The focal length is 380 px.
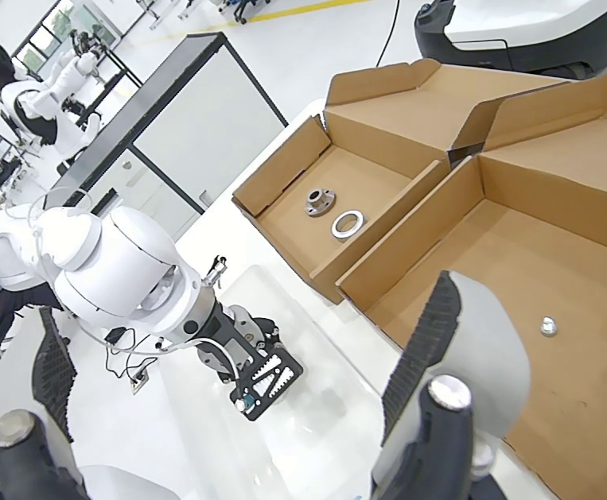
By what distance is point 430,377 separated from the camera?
0.262 ft

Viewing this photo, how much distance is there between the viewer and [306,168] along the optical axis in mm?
749

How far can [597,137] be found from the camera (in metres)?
0.455

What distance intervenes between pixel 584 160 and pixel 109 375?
2362mm

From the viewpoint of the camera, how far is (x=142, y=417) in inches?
66.42

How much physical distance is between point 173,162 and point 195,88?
187 mm

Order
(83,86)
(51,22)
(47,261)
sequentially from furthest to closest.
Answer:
(51,22) > (83,86) > (47,261)

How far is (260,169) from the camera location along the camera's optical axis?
0.716 meters

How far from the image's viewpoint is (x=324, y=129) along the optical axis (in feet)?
2.425

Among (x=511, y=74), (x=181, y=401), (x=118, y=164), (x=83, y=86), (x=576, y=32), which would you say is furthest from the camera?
(x=83, y=86)

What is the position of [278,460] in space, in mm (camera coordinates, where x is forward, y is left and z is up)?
(420, 31, -246)

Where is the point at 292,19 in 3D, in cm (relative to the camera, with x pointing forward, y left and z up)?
(365.7, 13.1, 210.2)

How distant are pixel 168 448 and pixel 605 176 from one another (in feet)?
5.457

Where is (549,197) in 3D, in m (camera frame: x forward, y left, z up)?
(0.409, -0.243, 0.051)

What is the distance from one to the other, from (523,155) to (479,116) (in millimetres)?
75

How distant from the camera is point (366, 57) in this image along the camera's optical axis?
2.492m

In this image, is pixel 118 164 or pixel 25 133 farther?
pixel 25 133

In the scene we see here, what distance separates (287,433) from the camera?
43.5cm

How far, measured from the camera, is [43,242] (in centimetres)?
33.3

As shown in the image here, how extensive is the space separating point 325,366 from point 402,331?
10.2 cm

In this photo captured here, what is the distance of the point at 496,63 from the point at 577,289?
1335 mm

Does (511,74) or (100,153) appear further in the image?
(100,153)

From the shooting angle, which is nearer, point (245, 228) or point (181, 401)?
point (181, 401)
